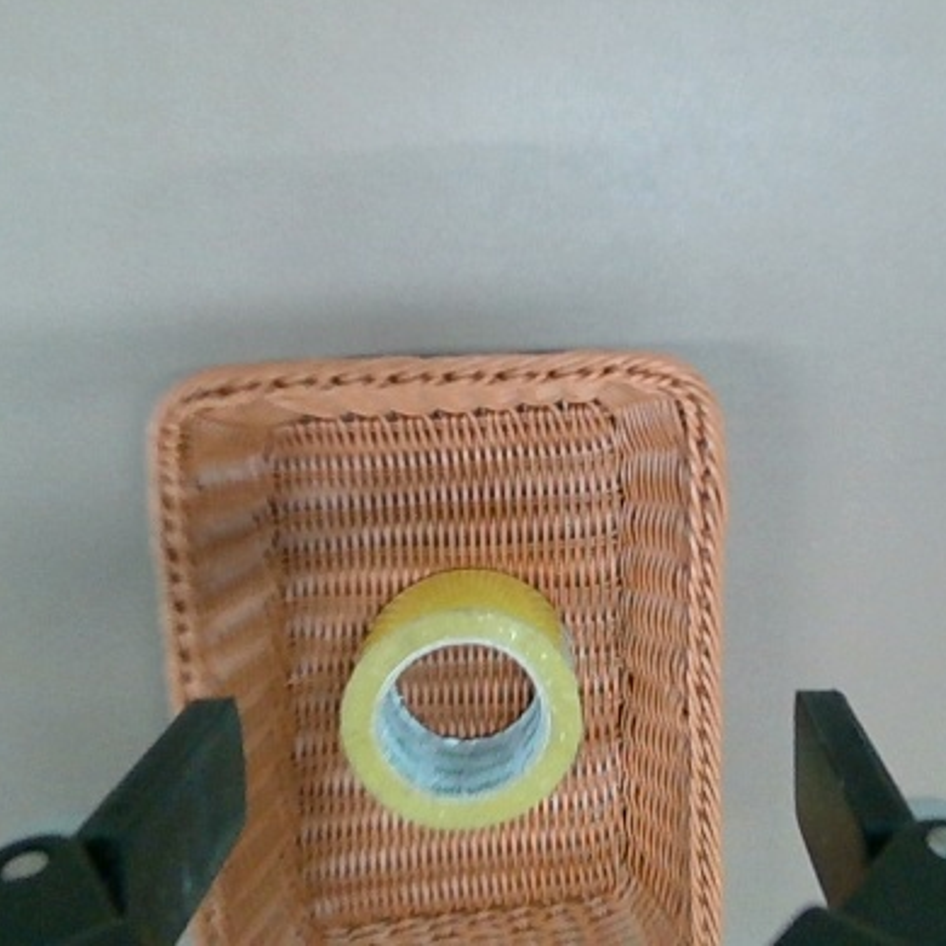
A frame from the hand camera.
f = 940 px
How far forward must the end effector still travel before its fingertips draw even with the basket @ x=323, y=483?
1) 290 mm 2) 431 mm 3) 639 mm 4) 196 mm
1
Up or down from the gripper's aim in the wrist cam: how far to the tape @ x=442, y=782?
1) down: 171 mm 2) up: 171 mm
1
What left-right shift would put the TCP in line with the tape @ x=442, y=782?
1) left: 53 mm 2) right: 53 mm
1
Say whether the basket @ x=323, y=483 is left of the gripper.
1) Yes 2) No
1
How far must you still advance to be level with the tape @ x=442, y=782?
1) 267 mm 2) 173 mm
1
